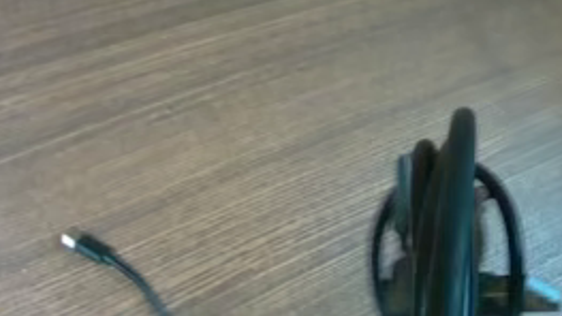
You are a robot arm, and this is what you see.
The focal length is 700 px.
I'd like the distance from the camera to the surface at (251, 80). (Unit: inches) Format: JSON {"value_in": 17.5}
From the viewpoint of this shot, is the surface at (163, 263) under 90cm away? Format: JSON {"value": true}
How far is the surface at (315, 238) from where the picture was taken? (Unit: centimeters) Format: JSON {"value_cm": 41.9}
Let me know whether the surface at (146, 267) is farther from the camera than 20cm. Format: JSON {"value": true}
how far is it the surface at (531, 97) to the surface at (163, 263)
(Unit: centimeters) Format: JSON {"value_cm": 28.3}
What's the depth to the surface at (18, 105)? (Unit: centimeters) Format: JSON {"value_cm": 40.6}
